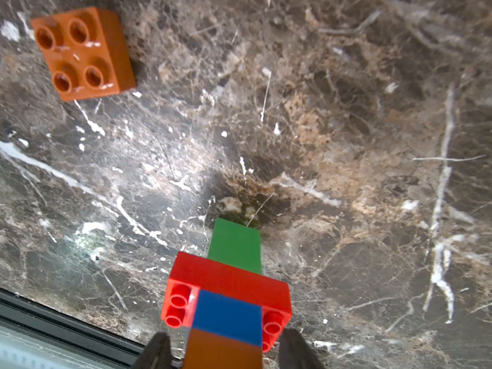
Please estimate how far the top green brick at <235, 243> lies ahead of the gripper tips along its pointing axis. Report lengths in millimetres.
64 millimetres

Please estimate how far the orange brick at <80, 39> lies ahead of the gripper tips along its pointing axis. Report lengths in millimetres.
62 millimetres

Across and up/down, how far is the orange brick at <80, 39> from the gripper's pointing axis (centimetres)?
Left by 6.5 centimetres; up by 10.0 centimetres

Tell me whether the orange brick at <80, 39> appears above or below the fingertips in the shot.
Above

